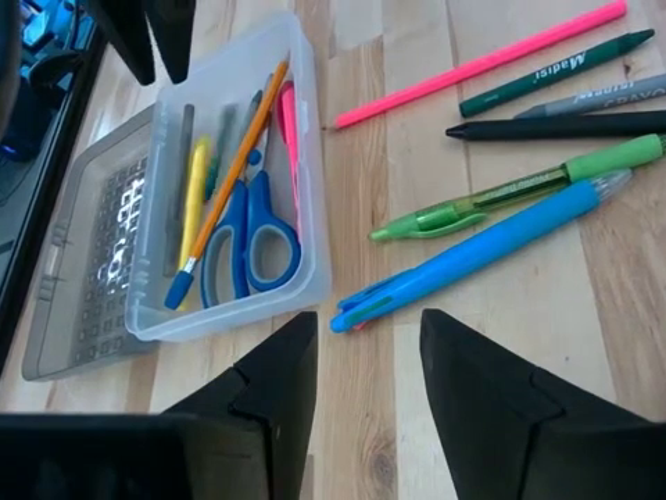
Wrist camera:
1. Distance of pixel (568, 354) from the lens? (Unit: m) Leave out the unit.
0.176
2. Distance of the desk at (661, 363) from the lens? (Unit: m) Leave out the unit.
0.159
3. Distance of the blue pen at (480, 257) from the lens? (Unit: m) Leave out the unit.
0.200
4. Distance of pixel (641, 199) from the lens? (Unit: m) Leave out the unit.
0.183
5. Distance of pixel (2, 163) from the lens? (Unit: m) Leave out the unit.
3.227
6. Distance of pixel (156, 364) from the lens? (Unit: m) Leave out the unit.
0.304
